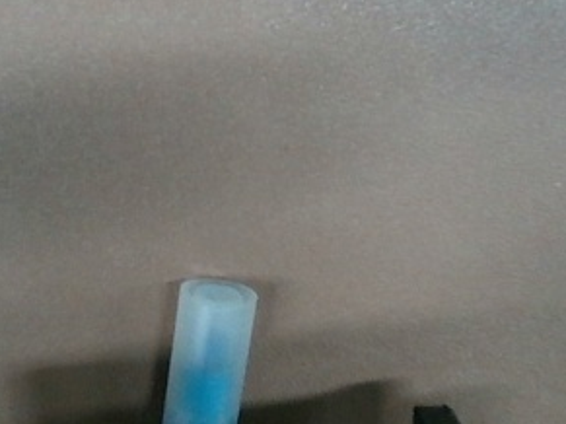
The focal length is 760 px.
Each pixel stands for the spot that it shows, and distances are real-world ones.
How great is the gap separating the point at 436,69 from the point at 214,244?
0.06 metres

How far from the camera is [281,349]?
0.16m

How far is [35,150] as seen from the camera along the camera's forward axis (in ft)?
0.48

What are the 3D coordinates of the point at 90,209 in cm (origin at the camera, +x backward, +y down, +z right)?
(-15.0, -0.1, -3.9)

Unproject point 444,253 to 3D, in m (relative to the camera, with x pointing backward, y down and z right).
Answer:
(-0.157, 0.008, 0.033)

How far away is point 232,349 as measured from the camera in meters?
0.15

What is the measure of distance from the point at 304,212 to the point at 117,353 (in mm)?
49

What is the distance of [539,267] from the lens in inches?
6.25

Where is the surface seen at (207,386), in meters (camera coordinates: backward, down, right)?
(-0.152, 0.034, -0.015)

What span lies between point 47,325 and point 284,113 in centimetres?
6.6

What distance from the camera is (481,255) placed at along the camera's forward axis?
0.16 meters

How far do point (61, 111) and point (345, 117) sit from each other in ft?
0.18

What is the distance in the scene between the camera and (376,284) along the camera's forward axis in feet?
0.52

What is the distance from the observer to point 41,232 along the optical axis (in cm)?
15.1

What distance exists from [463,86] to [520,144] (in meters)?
0.02

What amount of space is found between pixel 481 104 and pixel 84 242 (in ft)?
0.28

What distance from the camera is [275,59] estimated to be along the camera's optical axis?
0.14 m

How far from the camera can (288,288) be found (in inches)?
6.17
